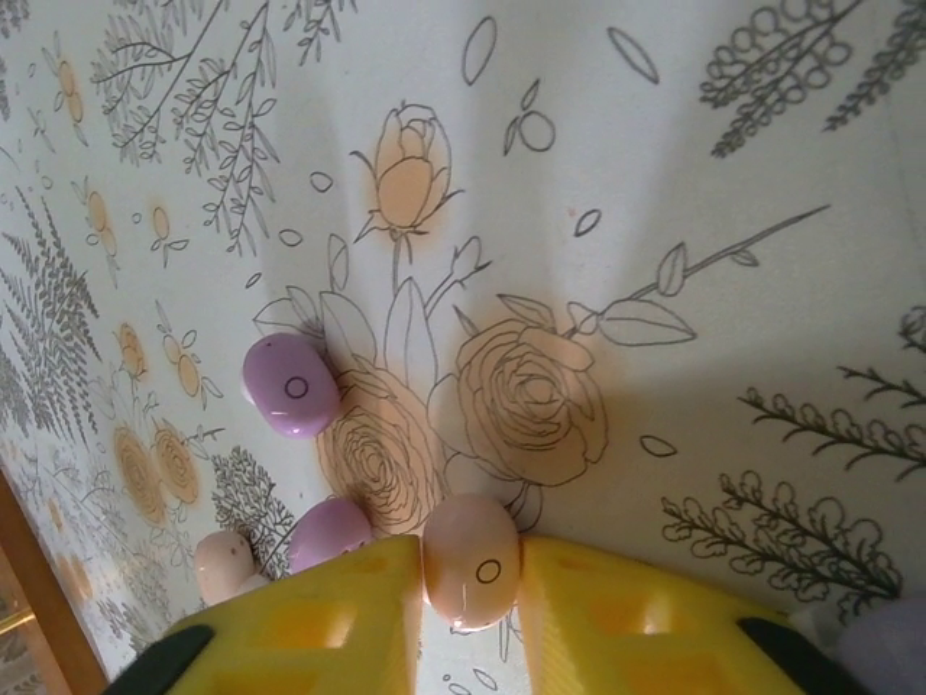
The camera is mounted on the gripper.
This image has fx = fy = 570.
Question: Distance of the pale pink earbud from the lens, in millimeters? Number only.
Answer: 84

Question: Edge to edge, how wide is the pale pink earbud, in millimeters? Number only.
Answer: 15

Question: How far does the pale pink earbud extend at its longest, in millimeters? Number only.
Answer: 21

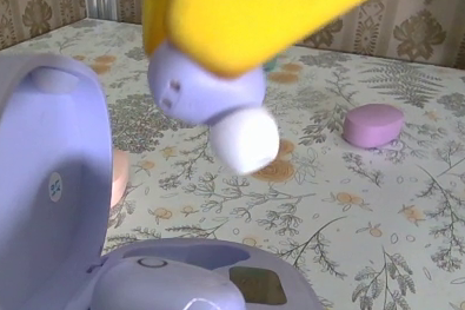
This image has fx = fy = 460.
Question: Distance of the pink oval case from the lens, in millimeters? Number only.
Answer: 407

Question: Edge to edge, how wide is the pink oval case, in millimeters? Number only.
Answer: 52

